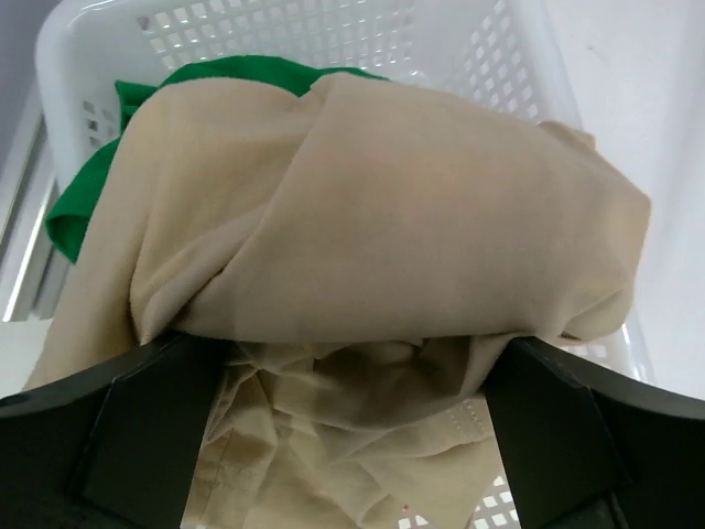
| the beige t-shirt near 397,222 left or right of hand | Right |
